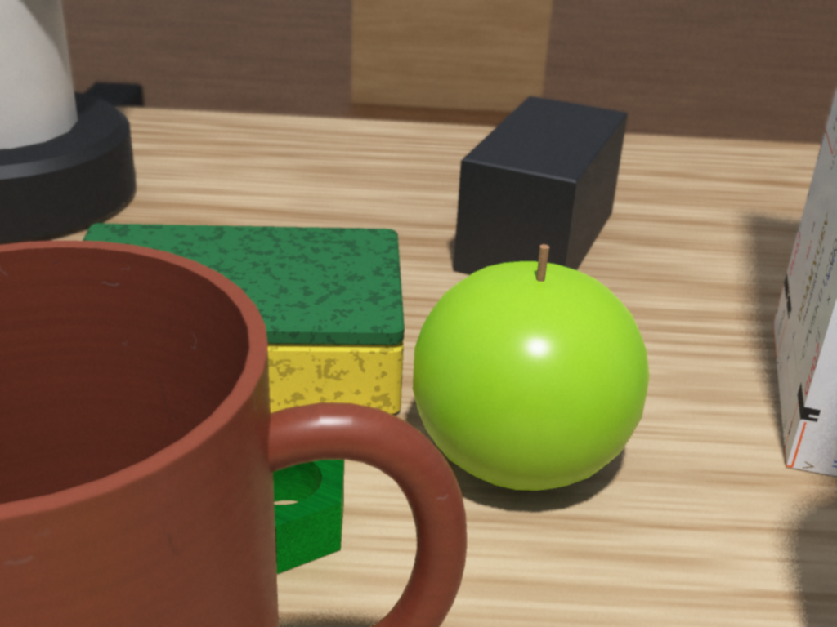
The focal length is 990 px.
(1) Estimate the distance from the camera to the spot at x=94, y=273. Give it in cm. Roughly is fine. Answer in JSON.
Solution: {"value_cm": 19}
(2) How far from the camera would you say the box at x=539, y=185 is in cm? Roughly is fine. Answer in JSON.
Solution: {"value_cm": 38}
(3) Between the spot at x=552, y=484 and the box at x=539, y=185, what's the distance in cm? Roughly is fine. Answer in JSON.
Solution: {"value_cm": 14}
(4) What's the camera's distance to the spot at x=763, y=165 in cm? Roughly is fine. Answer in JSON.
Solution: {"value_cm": 53}
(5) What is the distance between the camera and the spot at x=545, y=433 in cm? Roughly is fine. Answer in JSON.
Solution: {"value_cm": 26}
